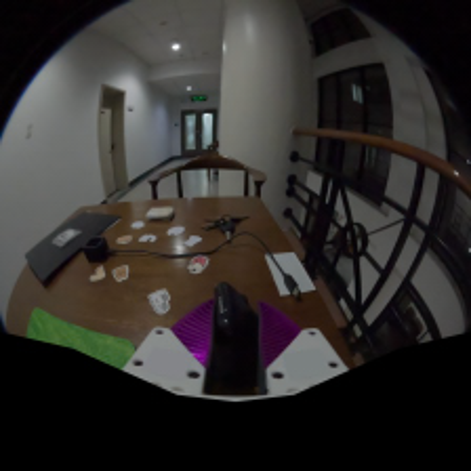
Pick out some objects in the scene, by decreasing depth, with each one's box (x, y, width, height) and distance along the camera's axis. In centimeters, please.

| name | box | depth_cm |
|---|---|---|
| wooden chair | [147, 147, 120, 53] | 111.0 |
| white box | [145, 206, 30, 15] | 43.7 |
| bunch of keys | [202, 214, 46, 26] | 41.9 |
| sticker | [183, 236, 19, 10] | 36.3 |
| white paper | [265, 252, 50, 44] | 31.6 |
| sticker | [187, 254, 21, 19] | 30.3 |
| black power adapter | [82, 238, 27, 25] | 26.8 |
| sticker | [111, 265, 17, 17] | 26.0 |
| sticker | [90, 265, 15, 17] | 25.1 |
| sticker | [147, 288, 23, 27] | 23.0 |

